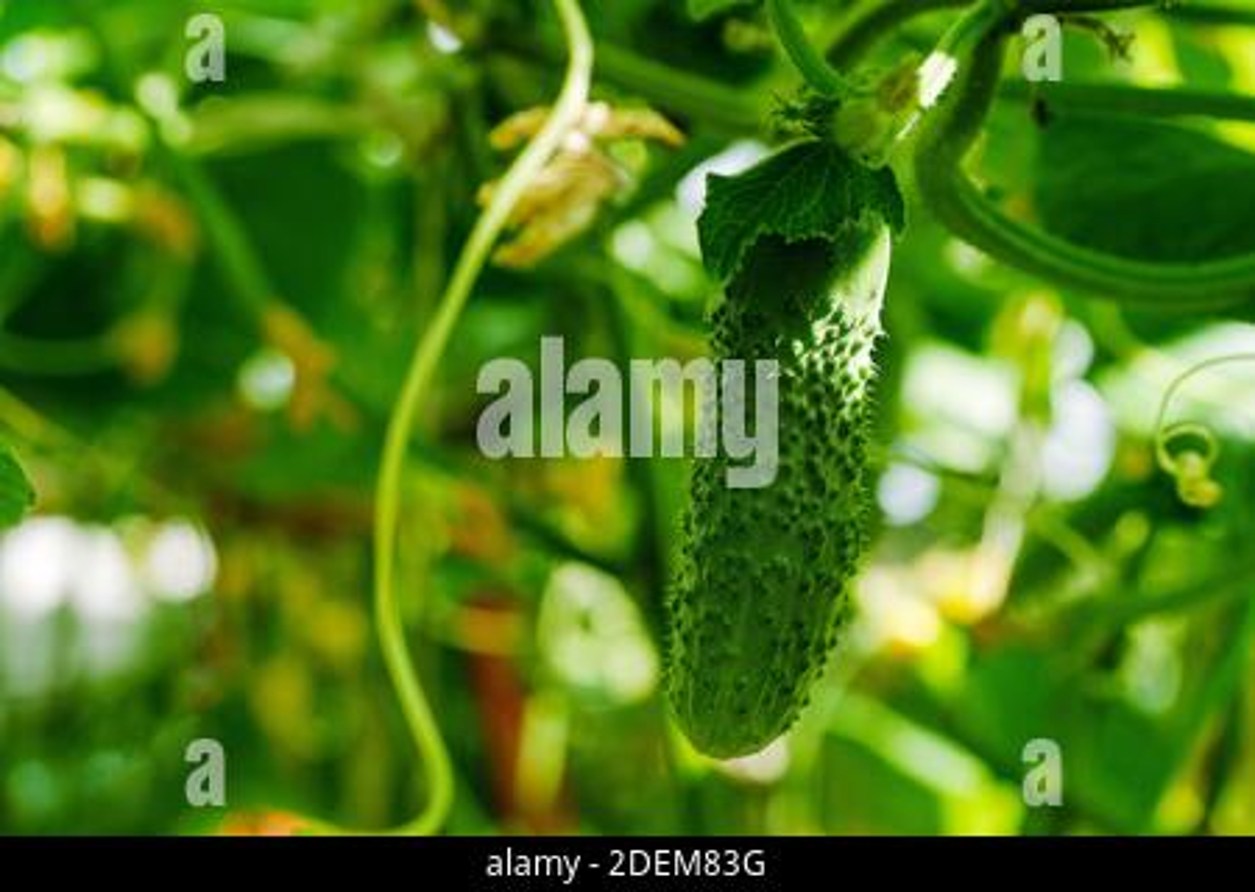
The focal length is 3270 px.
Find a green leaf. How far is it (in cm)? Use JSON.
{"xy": [793, 202], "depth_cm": 57.6}
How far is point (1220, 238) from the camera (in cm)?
76.2
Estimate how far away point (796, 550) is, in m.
0.581
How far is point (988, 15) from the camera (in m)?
0.590
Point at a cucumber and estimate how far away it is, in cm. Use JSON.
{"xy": [812, 497], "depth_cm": 57.9}
